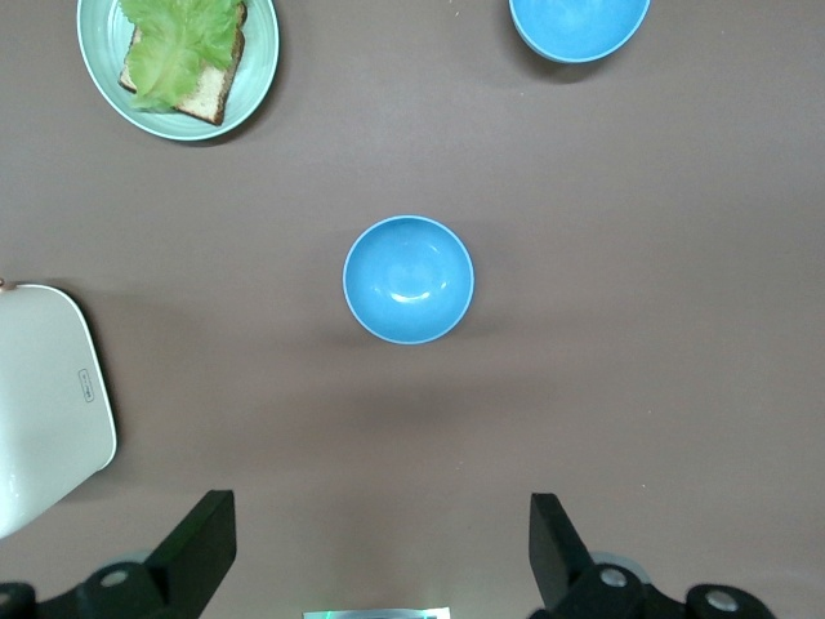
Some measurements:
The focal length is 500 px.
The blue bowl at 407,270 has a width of 0.14m.
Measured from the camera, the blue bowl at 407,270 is 0.55m away.
